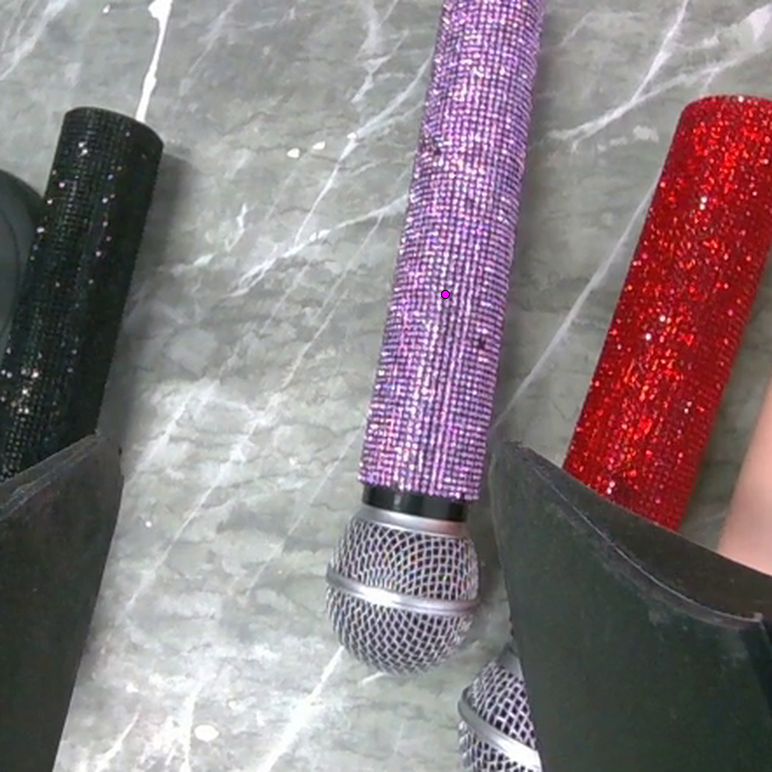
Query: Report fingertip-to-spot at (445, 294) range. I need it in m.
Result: 0.111m
